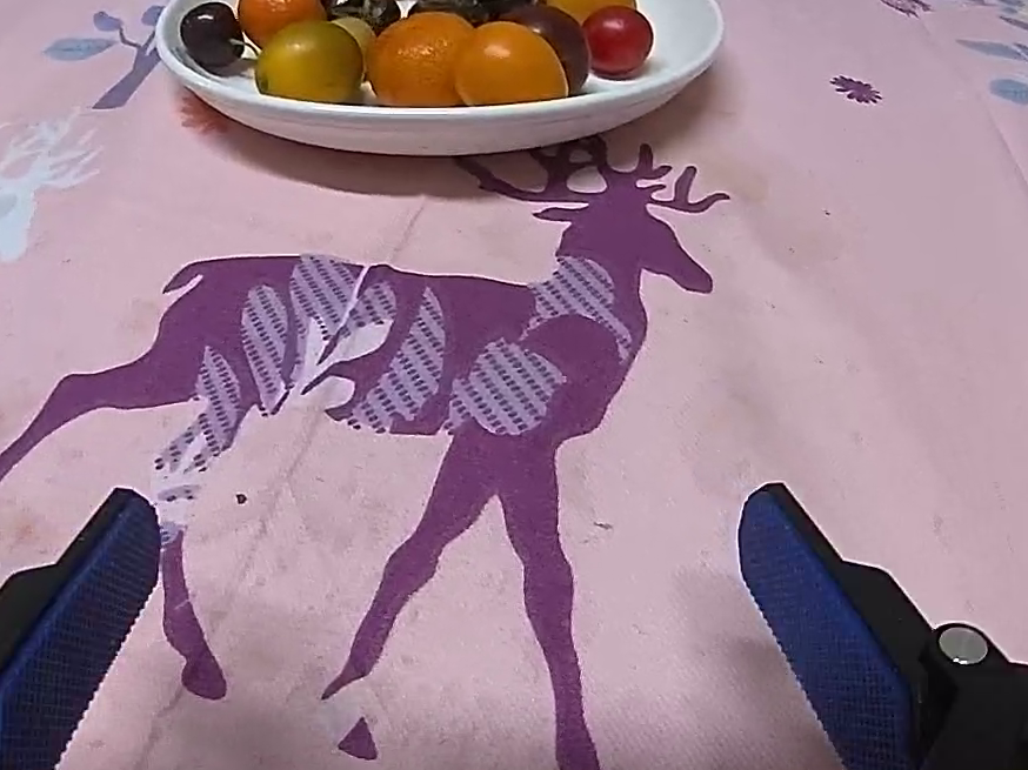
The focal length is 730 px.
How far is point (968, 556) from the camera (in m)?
0.14
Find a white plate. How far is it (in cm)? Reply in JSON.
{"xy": [685, 22], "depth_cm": 30.9}
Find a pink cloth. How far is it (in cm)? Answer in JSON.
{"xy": [953, 309], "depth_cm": 19.5}
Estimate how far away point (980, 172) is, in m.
0.25
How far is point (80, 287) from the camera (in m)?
0.21
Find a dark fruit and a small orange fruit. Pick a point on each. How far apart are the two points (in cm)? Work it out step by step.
Dark fruit: at (567, 39), depth: about 25.2 cm
Small orange fruit: at (508, 65), depth: about 22.5 cm
Offset in the image plane: about 3.1 cm
Depth offset = 25.2 - 22.5 = 2.7 cm
Total distance = sqrt(offset in the image plane^2 + depth offset^2) = sqrt(3.1^2 + 2.7^2) = 4.1 cm
